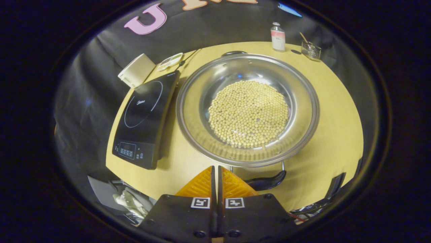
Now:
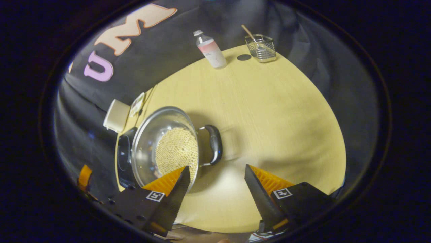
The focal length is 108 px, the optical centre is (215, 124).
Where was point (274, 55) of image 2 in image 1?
[318, 58]
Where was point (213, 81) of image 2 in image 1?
[277, 57]
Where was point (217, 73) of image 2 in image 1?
[275, 54]
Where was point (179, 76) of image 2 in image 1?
[234, 46]
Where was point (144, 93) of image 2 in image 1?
[183, 53]
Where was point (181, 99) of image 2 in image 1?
hidden
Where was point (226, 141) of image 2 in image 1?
hidden
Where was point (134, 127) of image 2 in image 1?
[177, 72]
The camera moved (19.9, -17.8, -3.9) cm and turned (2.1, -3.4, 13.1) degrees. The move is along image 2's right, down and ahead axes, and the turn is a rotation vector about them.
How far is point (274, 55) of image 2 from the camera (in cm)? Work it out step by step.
Match in image 1: (318, 58)
Lens distortion: too large to triangulate
Depth by eye: about 24.1 cm
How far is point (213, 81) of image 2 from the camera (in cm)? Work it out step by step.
Match in image 1: (277, 57)
Lens distortion: too large to triangulate
Depth by eye: about 34.3 cm
